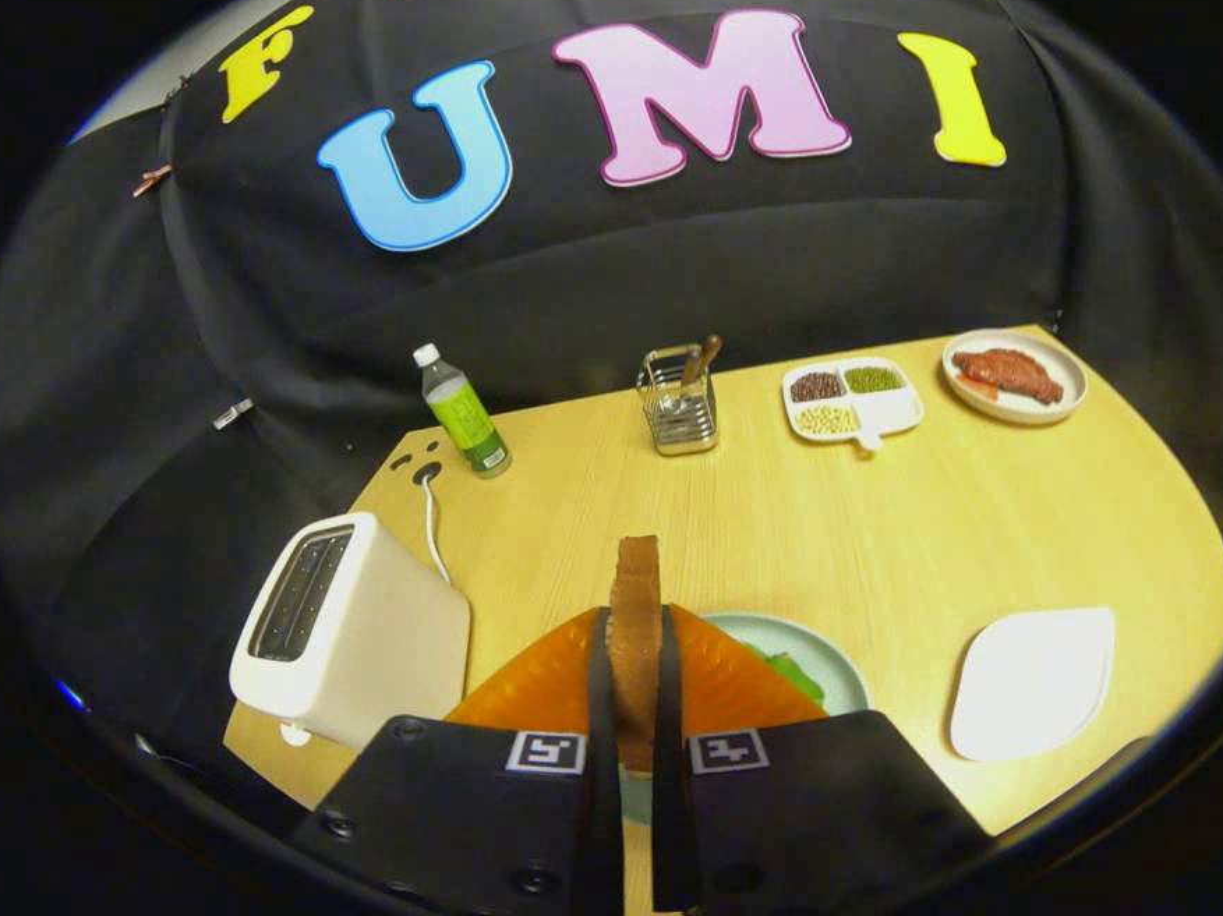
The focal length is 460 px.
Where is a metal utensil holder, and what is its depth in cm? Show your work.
Position in the image: (678, 403)
Endpoints: (643, 409), (713, 392)
Size in pixels = √((713 − 643)² + (409 − 392)²) = 72 px
Physical size ≈ 8.1 cm
Depth = focal length × physical size / size in pixels = 460 × 8.1 / 72 = 51.8 cm
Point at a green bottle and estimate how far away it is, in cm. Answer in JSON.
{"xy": [462, 416], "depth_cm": 54.2}
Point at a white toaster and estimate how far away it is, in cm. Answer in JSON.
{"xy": [350, 637], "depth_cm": 21.1}
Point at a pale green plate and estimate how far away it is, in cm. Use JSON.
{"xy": [837, 665], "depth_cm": 24.9}
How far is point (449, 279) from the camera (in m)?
0.614
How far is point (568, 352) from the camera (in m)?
0.690
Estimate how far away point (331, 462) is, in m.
0.829
